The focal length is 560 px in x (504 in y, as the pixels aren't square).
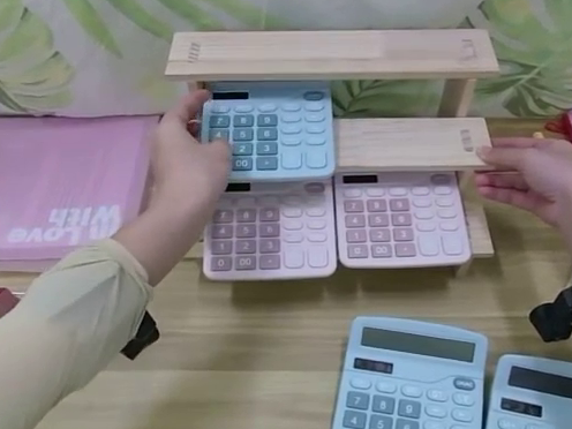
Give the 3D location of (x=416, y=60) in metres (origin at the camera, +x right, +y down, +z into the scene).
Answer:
(0.120, -0.156, 0.505)

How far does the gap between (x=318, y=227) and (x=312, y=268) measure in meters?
0.043

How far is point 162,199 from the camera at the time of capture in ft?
1.303

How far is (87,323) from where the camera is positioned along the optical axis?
342 mm

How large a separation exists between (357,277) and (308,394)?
0.136m

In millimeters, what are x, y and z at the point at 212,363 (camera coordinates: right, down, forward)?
(-65, 149, 506)

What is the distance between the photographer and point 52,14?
0.550 meters

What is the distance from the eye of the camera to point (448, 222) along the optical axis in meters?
0.508

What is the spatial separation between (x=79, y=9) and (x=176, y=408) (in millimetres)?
416

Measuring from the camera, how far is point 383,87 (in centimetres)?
65.5

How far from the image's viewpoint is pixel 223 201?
20.92 inches

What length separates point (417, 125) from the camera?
1.739 ft

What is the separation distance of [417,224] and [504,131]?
0.265 meters

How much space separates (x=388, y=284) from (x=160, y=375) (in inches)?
9.15

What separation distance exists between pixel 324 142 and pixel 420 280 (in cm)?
18.2

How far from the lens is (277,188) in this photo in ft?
1.761

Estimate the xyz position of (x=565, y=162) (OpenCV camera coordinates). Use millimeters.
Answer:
(222, -46, 430)

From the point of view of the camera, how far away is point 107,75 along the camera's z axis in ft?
2.072
